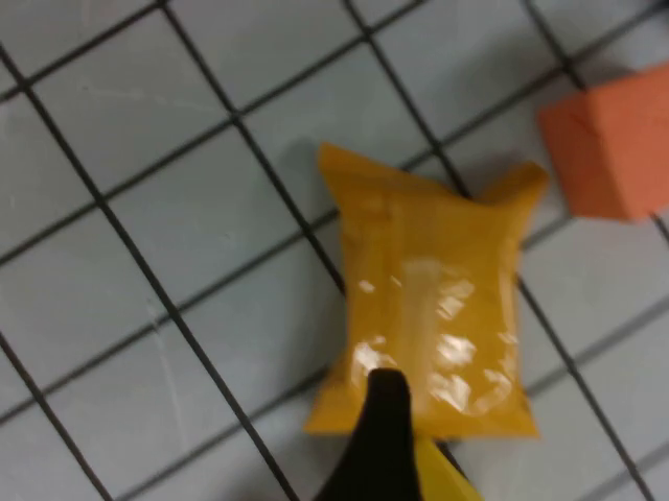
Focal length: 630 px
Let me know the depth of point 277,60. 19.1 cm
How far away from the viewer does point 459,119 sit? 19.3 cm
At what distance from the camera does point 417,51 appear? 19.2 cm
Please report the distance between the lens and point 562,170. 18.9 cm
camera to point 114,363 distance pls 19.2 cm
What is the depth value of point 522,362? 19.5 cm
